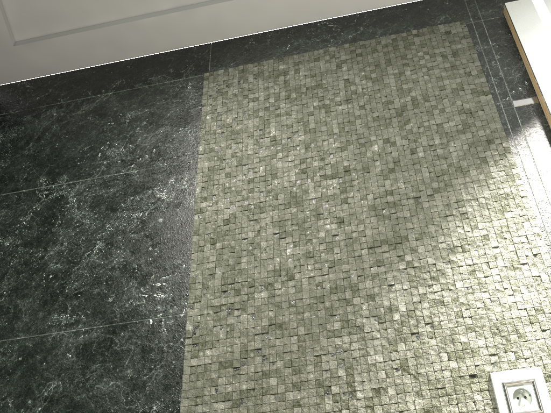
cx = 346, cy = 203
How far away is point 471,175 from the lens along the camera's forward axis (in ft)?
4.77

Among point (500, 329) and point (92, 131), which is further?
point (92, 131)

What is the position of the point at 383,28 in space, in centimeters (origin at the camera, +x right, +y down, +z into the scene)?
(15, -69, 185)

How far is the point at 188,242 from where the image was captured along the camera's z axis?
1.51 m

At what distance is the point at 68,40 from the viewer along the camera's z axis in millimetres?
1909

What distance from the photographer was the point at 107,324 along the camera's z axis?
141 cm

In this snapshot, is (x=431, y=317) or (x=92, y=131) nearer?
(x=431, y=317)

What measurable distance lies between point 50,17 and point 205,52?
0.60 m

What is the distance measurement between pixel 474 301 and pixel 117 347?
1.03m

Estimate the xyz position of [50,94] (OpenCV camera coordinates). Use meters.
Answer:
(-1.25, -0.46, 1.99)

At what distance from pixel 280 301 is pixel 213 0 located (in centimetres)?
123

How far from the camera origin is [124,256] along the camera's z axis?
1.52 metres

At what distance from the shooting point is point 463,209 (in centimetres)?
140

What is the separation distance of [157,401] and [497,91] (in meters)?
1.42

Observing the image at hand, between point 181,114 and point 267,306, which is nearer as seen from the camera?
point 267,306

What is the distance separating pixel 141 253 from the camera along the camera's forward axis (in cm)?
151

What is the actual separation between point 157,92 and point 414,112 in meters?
1.03

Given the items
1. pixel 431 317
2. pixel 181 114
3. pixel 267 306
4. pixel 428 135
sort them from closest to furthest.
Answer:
pixel 431 317 < pixel 267 306 < pixel 428 135 < pixel 181 114

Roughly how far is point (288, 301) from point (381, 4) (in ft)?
4.12

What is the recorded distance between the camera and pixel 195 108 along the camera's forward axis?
5.91ft

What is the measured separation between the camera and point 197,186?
1.61 metres

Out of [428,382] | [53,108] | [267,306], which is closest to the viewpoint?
[428,382]

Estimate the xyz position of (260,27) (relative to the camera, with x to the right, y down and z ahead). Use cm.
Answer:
(-35, -72, 194)
